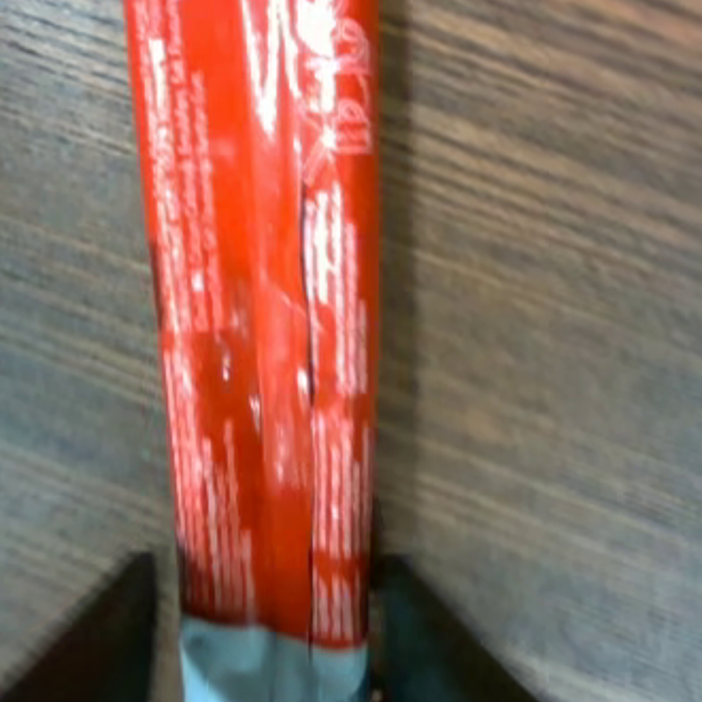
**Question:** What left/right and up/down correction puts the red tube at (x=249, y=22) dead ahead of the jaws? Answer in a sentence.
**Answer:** The planar move that aligns the end effector with the red tube at (x=249, y=22) is 0.2 cm left and 7.1 cm up.

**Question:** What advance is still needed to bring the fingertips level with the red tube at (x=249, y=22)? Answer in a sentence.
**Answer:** Measured along the approach axis, the fingertips are short of the red tube at (x=249, y=22) by 1.1 cm.

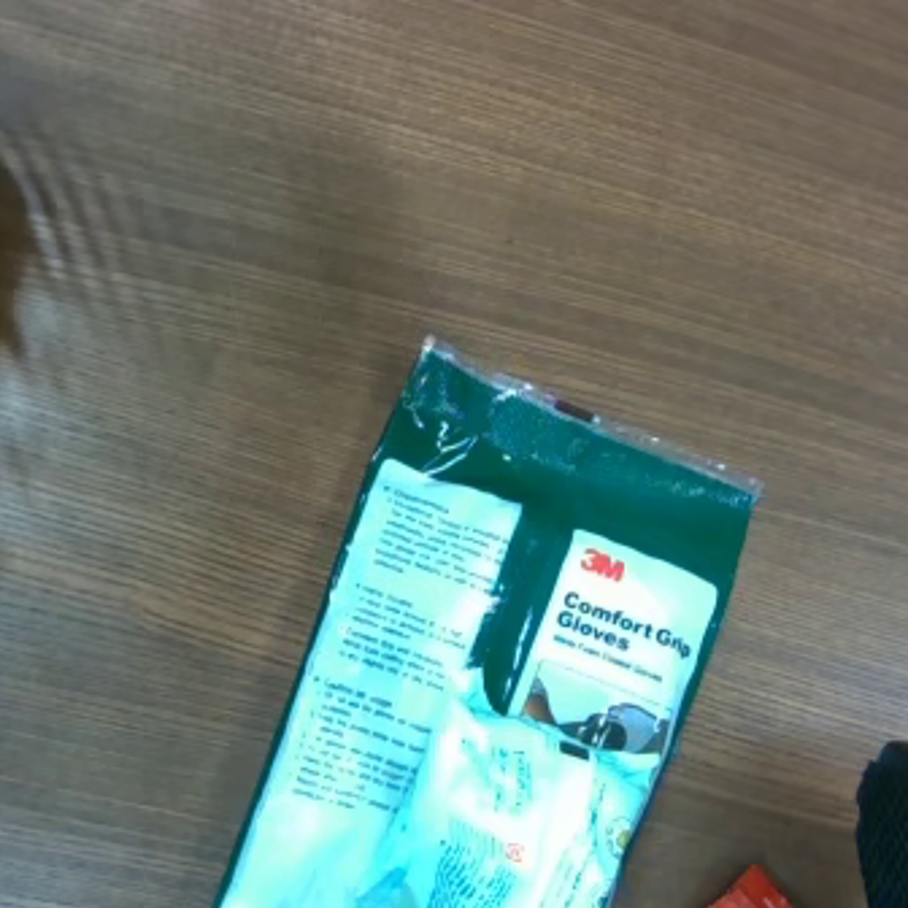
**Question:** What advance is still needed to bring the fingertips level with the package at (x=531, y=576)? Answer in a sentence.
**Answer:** Measured along the approach axis, the fingertips are short of the package at (x=531, y=576) by 18.5 cm.

